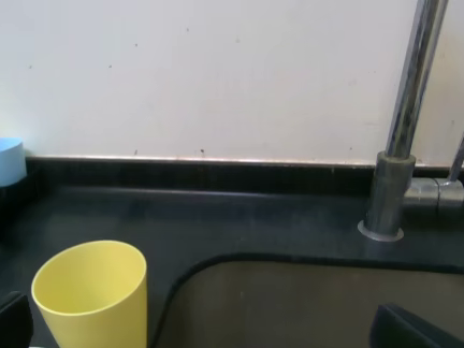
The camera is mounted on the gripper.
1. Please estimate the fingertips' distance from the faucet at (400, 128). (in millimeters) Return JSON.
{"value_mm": 363}
